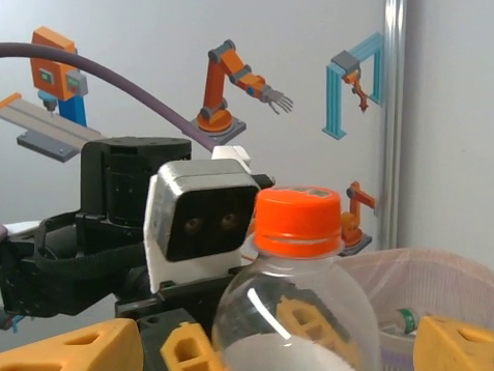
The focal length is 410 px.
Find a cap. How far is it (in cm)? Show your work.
Position in the image: (297, 220)
Edge pixels: (255, 222), (341, 222)
Size in pixels = 341 - 255 = 86 px
Physical size ≈ 2.9 cm
Distance = focal length * physical size / size in pixels = 410 * 2.9 / 86 = 13.8 cm
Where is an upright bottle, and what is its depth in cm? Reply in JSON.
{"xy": [295, 347], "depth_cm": 12.8}
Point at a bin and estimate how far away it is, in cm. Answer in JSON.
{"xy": [461, 295], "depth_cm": 62.6}
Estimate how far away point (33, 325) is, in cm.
70.3
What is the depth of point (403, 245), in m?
1.01
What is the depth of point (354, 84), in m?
0.88
